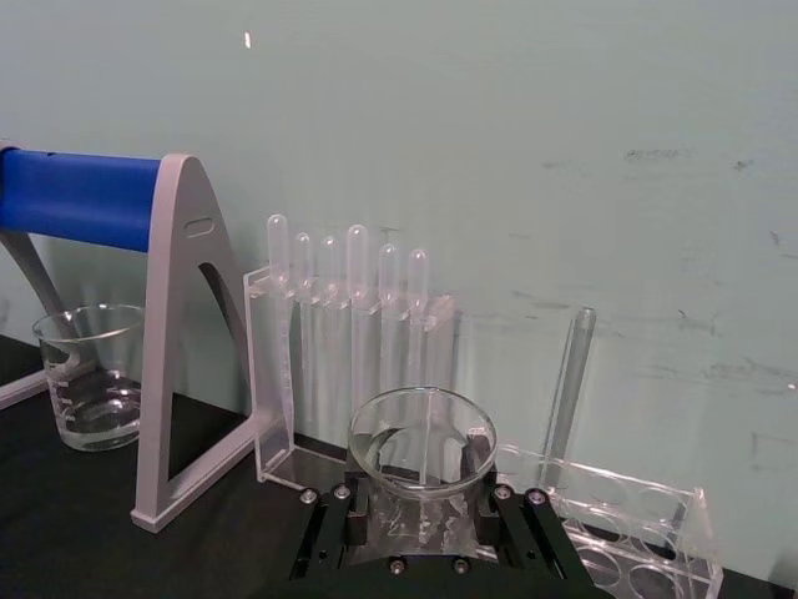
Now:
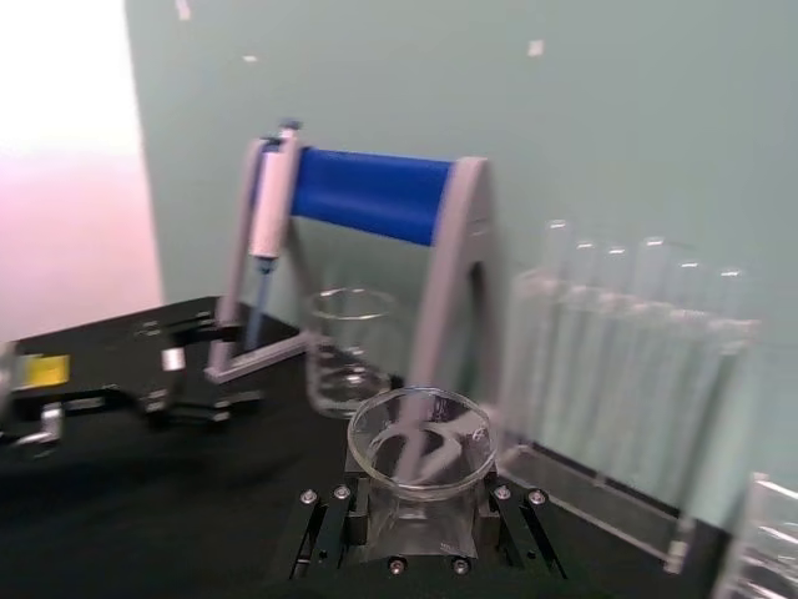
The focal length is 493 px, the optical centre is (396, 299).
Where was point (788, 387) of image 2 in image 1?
[494, 352]
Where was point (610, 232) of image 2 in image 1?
[339, 224]
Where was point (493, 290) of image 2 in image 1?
[235, 291]
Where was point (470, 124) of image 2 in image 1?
[201, 121]
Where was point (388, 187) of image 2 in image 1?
[100, 191]
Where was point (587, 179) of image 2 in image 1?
[312, 173]
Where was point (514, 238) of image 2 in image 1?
[259, 237]
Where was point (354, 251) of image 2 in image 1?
[110, 263]
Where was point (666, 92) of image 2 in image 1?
[363, 88]
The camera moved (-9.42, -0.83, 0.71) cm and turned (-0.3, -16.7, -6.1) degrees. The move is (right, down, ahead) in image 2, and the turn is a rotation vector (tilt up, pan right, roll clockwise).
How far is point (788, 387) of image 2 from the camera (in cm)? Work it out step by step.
Same point in image 1: (494, 352)
Lens distortion: small
Without the rotation = (494, 352) rotated by (0.3, 16.7, 6.1) degrees = (650, 374)
Disparity in x = 650 − 788 = -138 px
Pixels from centre = 650 − 396 = 254 px
Depth = (focal length × move right − pixels from centre × move ahead) / disparity = (493 × (-9.42) − 254 × 0.71) / (-138) = (-4644.06 − 180.34) / (-138) = -4824.4 / (-138) = 35.0 cm
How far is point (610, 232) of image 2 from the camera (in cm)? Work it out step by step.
Same point in image 1: (339, 224)
Lens distortion: small
Without the rotation = (339, 224) rotated by (0.3, 16.7, 6.1) degrees = (492, 223)
Disparity in x = 492 − 610 = -118 px
Pixels from centre = 492 − 396 = 96 px
Depth = (focal length × move right − pixels from centre × move ahead) / disparity = (493 × (-9.42) − 96 × 0.71) / (-118) = (-4644.06 − 68.16) / (-118) = -4712.22 / (-118) = 39.9 cm
